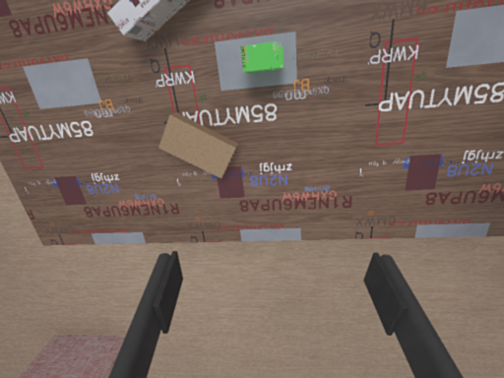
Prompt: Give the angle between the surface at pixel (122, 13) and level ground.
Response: 0 deg

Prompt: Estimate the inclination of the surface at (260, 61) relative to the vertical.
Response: 90 deg

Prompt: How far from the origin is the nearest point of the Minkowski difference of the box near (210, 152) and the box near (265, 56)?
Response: 9.2 cm

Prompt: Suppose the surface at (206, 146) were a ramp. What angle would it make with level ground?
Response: 0 deg

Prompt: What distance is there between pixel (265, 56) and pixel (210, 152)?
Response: 14.3 cm

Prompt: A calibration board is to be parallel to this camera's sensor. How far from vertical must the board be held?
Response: 65 deg

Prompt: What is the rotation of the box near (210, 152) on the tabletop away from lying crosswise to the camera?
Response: 26 deg

